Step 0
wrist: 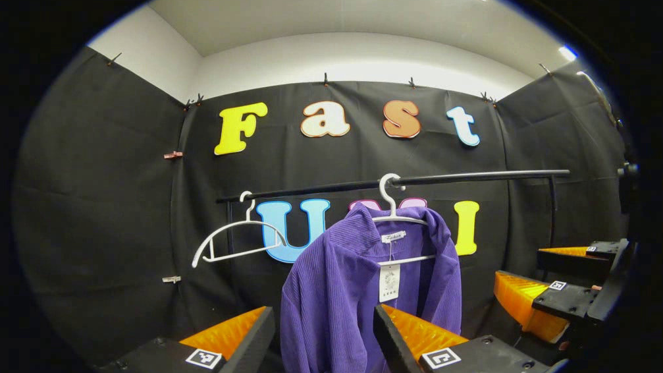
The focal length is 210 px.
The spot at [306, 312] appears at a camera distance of 31.4 centimetres.
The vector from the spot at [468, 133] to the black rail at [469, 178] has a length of 83.5 centimetres.
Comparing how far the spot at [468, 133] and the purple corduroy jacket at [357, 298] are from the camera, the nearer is the purple corduroy jacket at [357, 298].
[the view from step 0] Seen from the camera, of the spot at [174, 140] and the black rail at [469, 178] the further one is the spot at [174, 140].
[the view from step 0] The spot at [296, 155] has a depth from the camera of 95.3 centimetres.
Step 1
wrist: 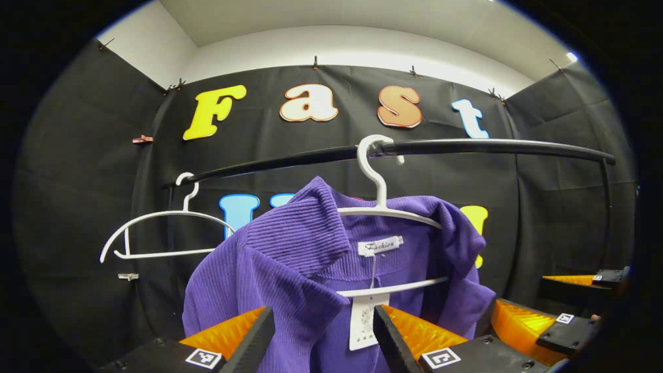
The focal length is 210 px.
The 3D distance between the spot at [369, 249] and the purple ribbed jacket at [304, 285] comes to 8.4 centimetres.
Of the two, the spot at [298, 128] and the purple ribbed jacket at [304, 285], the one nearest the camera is the purple ribbed jacket at [304, 285].
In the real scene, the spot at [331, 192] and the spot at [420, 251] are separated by 14.2 centimetres, point to point.
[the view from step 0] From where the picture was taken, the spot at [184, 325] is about 68.5 centimetres away.
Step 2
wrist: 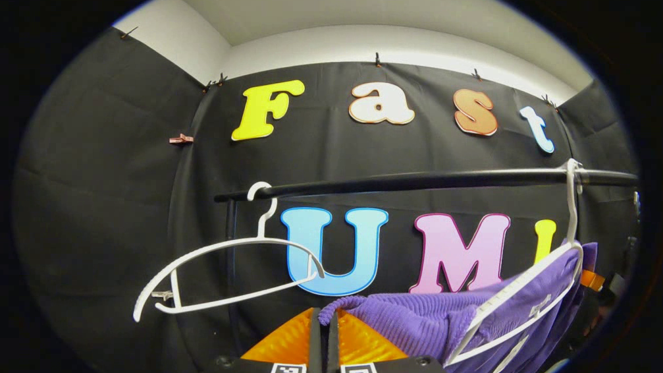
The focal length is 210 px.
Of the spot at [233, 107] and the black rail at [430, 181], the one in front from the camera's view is the black rail at [430, 181].
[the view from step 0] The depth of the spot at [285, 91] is 102.4 centimetres.
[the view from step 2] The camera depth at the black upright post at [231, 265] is 32.7 centimetres.
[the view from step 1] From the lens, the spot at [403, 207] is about 22.8 centimetres away.
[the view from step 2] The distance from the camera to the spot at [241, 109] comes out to 77.8 centimetres.
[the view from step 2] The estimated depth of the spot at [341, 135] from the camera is 69.3 centimetres.
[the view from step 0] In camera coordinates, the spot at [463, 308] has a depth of 79.4 centimetres.
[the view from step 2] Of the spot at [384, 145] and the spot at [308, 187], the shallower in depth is the spot at [308, 187].
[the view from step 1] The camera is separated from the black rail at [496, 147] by 17.8 centimetres.
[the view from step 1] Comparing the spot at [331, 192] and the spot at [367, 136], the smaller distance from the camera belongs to the spot at [331, 192].
